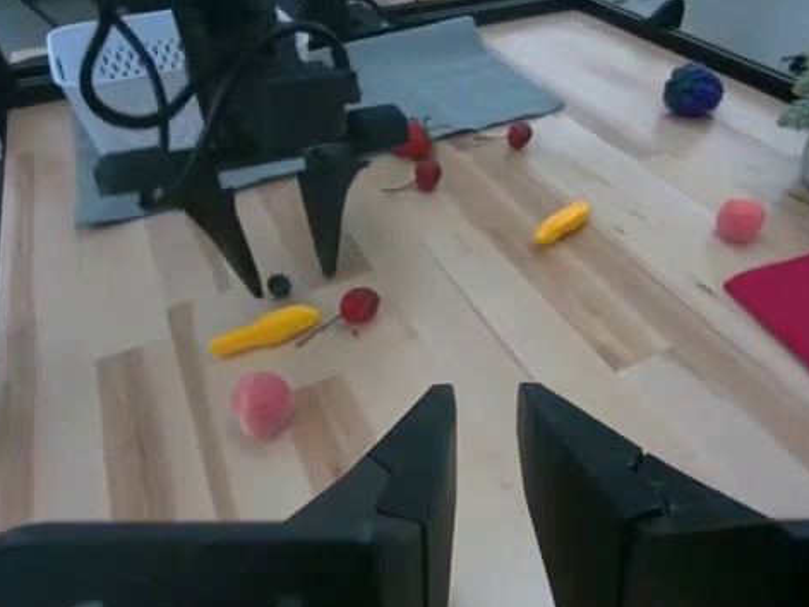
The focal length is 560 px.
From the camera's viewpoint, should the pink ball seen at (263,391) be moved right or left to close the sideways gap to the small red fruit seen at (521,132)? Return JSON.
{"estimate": "right"}
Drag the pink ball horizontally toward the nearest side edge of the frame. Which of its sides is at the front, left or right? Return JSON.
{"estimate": "left"}
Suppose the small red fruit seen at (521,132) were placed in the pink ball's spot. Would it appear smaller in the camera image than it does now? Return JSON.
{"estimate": "no"}
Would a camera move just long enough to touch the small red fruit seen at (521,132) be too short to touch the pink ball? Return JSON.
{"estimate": "no"}
